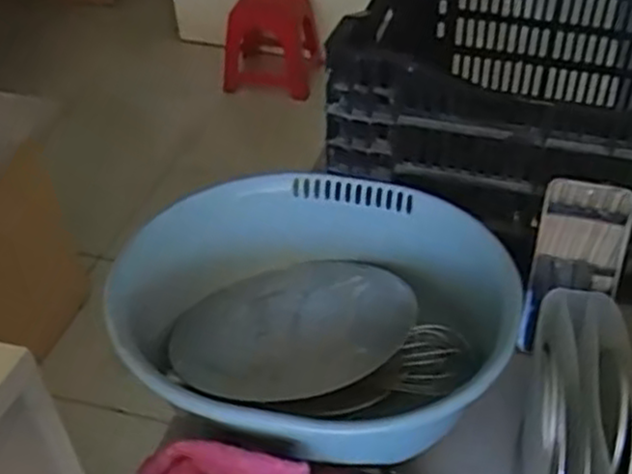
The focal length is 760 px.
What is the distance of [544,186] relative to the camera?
0.671m

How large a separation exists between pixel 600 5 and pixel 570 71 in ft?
0.315

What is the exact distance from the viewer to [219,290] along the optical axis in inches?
27.84

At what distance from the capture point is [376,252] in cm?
70.2

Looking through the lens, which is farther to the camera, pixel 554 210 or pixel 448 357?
pixel 554 210

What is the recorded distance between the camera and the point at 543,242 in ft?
2.343

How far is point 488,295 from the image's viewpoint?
0.614m

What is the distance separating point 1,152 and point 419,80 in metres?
0.956

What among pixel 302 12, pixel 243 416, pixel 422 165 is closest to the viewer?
pixel 243 416

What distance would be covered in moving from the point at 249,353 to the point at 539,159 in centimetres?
30.4

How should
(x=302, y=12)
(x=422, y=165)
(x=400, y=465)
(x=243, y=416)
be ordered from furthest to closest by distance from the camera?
(x=302, y=12), (x=422, y=165), (x=400, y=465), (x=243, y=416)

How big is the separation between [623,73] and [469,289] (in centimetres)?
50.7

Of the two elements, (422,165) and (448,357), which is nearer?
(448,357)

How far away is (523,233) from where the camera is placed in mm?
716

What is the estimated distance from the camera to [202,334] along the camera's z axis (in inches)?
26.39

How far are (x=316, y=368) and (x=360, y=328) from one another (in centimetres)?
6.0

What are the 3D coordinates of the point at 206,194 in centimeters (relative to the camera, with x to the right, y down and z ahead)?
(-9.7, -3.8, 70.6)

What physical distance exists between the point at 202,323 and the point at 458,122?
290 mm

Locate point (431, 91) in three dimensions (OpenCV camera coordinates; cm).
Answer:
(10.1, -12.5, 65.3)

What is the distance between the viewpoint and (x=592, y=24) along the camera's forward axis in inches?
37.90

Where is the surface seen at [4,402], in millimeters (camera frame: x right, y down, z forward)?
(-355, 192, 904)

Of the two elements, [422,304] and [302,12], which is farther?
[302,12]

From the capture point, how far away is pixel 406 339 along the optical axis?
62.6 centimetres
